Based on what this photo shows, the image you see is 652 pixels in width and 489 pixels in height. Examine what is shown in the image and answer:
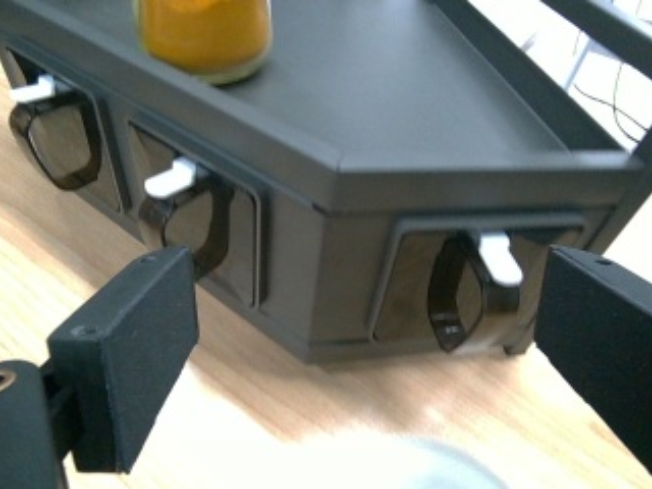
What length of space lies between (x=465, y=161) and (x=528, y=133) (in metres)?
0.135

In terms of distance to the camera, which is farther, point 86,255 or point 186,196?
point 86,255

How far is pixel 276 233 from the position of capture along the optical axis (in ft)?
0.596

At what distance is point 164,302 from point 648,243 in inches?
14.83

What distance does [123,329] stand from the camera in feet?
0.225

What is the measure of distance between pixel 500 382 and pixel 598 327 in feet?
0.604

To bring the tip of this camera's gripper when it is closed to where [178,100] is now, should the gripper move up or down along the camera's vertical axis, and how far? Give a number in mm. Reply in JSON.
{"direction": "up", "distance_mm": 65}

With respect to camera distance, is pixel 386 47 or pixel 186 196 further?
pixel 386 47

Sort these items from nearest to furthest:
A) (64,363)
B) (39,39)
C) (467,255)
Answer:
1. (64,363)
2. (467,255)
3. (39,39)

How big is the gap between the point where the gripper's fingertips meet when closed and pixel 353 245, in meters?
0.058

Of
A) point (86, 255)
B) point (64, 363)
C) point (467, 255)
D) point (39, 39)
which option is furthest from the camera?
point (86, 255)

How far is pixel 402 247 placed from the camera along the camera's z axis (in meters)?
0.171

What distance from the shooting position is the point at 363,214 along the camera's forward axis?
0.161 m

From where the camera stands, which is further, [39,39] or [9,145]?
[9,145]

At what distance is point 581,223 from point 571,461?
125 millimetres

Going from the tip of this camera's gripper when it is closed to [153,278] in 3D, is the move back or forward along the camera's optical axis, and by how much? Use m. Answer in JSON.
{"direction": "back", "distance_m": 0.032}

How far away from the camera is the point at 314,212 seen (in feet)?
0.529

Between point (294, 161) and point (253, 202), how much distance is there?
0.104ft

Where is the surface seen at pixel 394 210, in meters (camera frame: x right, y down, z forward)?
(0.025, -0.012, 0.162)

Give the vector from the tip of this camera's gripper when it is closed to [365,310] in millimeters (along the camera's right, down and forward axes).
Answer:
(9, 23, 87)

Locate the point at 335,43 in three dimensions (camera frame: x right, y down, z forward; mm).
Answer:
(6, -138, 304)

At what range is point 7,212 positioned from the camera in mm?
307

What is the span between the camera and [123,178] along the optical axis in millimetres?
248

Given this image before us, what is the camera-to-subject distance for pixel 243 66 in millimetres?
244

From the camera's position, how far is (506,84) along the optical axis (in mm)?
299

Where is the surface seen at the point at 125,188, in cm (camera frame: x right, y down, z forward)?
(-11.4, -3.2, 25.3)
